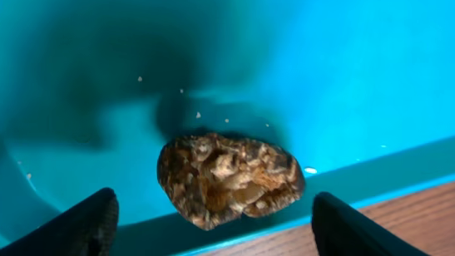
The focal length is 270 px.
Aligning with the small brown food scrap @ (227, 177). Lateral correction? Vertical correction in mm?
5mm to the right; 6mm up
